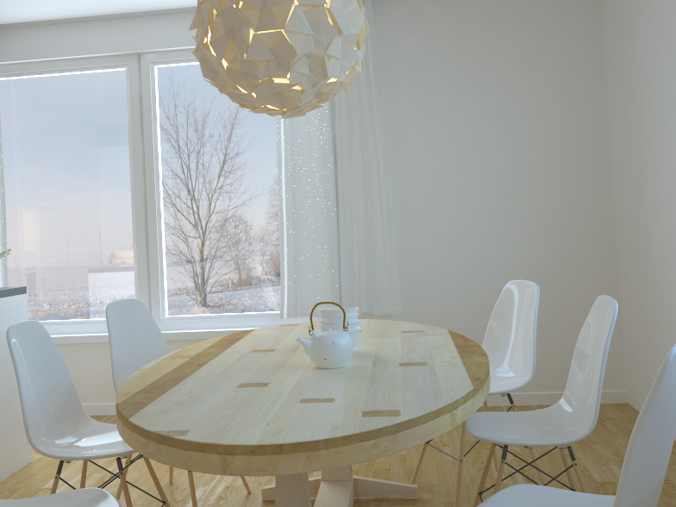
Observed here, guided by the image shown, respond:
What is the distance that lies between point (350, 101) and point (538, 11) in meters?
1.33

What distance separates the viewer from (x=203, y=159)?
5.17 meters

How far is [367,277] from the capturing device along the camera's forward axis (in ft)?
16.1

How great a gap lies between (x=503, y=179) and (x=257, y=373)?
2930mm

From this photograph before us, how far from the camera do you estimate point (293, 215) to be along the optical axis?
4.99 m

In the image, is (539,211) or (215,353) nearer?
(215,353)

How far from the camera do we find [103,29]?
510 cm

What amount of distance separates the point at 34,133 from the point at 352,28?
11.4 ft

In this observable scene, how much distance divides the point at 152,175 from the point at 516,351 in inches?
112

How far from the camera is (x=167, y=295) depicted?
17.1 ft

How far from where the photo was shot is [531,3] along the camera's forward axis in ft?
16.0

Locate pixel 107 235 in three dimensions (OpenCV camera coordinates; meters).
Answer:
(-1.60, -0.12, 5.25)

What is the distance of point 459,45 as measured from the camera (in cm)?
491

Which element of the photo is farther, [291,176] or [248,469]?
[291,176]

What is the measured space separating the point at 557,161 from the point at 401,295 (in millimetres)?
1308

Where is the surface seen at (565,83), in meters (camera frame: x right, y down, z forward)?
(1.45, -1.09, 4.87)

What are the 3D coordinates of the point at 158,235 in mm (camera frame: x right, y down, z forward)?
(-1236, -121, 5202)

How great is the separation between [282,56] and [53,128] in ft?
11.0

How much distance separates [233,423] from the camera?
1824mm

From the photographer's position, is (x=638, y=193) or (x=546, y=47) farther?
(x=546, y=47)

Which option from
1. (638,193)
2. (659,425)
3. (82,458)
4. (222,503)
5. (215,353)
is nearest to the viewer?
(659,425)

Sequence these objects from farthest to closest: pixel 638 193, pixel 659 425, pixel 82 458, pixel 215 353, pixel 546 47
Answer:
pixel 546 47 > pixel 638 193 > pixel 215 353 > pixel 82 458 > pixel 659 425

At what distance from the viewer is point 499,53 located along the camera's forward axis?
4.90 meters
